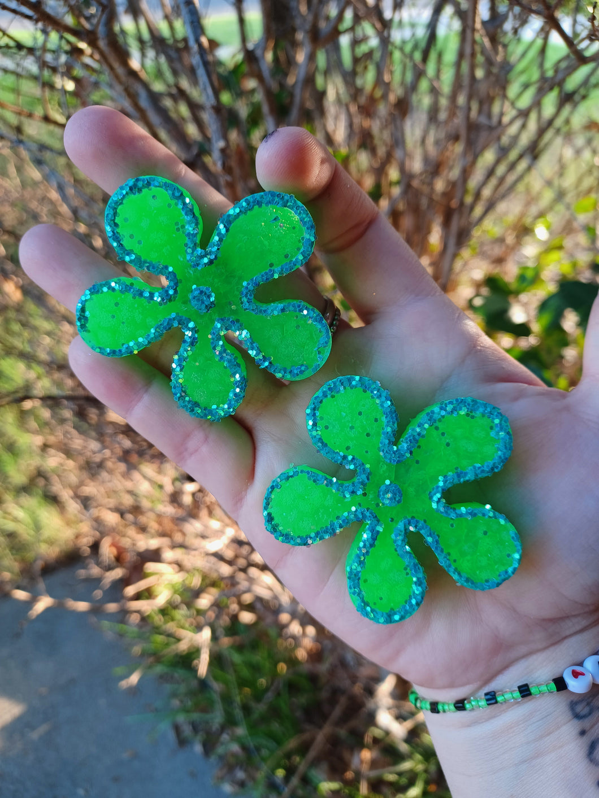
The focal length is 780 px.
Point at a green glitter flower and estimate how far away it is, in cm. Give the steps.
Pixel: (398, 494)
Opposite edges: (307, 429), (518, 556)
Apparent size = √((518 − 307)² + (556 − 429)²) = 246 px
True size ≈ 6.2 cm
Depth = focal length × true size / apparent size = 780 × 6.2 / 246 = 19.7 cm
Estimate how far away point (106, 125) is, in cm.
19.7
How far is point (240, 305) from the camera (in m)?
0.204
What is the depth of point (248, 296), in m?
0.200
